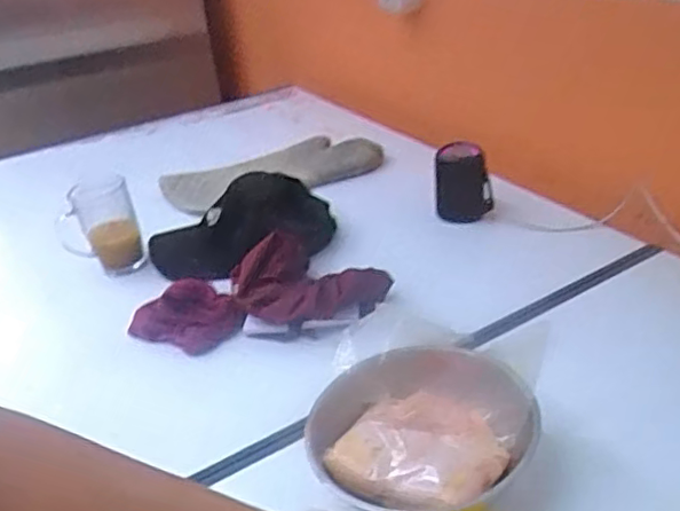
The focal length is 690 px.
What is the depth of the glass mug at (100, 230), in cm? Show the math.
Opposite edges: (110, 173), (110, 274)
Real size ~ 14.4 cm
Size in the image = 274 - 173 = 101 px
Depth = focal length * real size / size in the image = 690 * 14.4 / 101 = 98.4 cm
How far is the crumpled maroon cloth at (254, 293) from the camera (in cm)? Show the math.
Opposite edges: (135, 338), (382, 270)
Real size ~ 32.2 cm
Size in the image = sqrt((382 - 135)**2 + (338 - 270)**2) = 256 px
Depth = focal length * real size / size in the image = 690 * 32.2 / 256 = 86.8 cm
